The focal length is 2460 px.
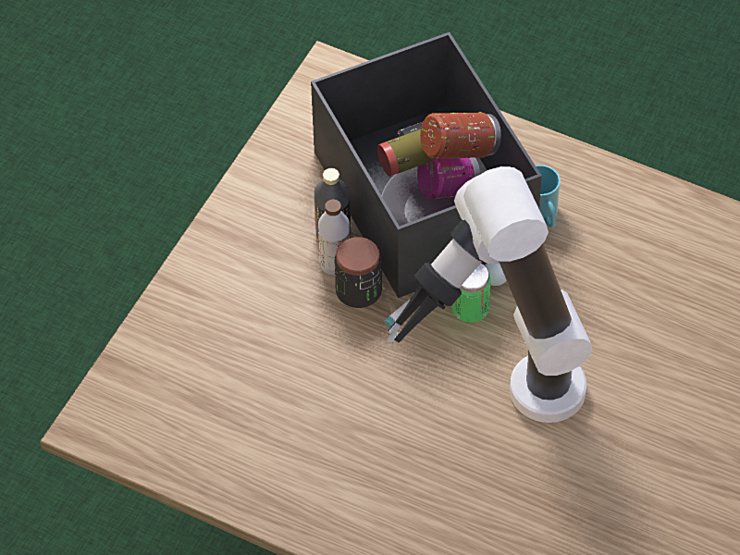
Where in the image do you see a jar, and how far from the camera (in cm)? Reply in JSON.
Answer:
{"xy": [358, 272], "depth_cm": 465.4}

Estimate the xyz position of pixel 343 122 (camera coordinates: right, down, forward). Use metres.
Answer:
(-0.053, -0.310, 4.934)

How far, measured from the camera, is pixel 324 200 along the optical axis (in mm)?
4733

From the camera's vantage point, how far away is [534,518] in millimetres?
4470

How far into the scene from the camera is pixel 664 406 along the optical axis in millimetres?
4609

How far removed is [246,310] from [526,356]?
0.551 metres

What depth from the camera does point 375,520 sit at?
447.2 cm

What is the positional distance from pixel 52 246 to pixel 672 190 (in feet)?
5.517

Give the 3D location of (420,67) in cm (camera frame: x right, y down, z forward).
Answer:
(10.0, -41.9, 490.5)

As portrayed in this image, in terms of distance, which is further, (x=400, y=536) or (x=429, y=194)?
(x=429, y=194)

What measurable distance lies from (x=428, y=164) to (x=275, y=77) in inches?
56.93

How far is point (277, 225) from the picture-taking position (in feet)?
15.975

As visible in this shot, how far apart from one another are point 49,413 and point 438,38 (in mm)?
1386

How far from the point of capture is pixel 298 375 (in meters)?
4.660

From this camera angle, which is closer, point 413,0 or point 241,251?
point 241,251

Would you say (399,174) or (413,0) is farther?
(413,0)

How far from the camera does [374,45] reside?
625.2cm

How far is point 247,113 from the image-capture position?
241.17 inches
